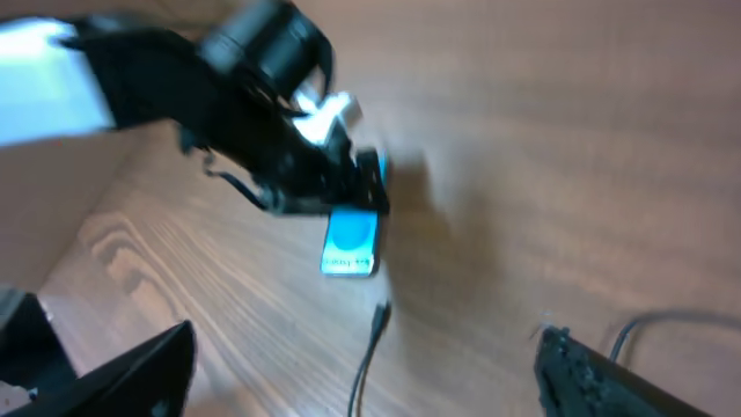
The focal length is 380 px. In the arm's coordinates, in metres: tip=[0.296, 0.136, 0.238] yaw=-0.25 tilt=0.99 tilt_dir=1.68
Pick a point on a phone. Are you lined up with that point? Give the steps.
Phone: pixel (351, 260)
Where the gripper would land if lowered straight down: (518, 381)
Gap right in the picture ≈ -0.147 m
Gap up in the picture ≈ 0.118 m
Picture right, in the arm's axes = (cos(yaw), sin(yaw)) = (cos(-0.25), sin(-0.25)) = (0.969, -0.247)
Picture up, in the arm's axes = (-sin(yaw), cos(yaw)) = (0.247, 0.969)
Move = gap right × picture right + gap up × picture up = -0.147 × (0.969, -0.247) + 0.118 × (0.247, 0.969) = (-0.113, 0.151) m
Goal = tip + move = (0.296, 0.136) + (-0.113, 0.151) = (0.183, 0.287) m
Distance to move = √((-0.113)² + 0.151²) = 0.189 m
Lined up (within 0.02 m)? 0.189 ≥ 0.02, so no
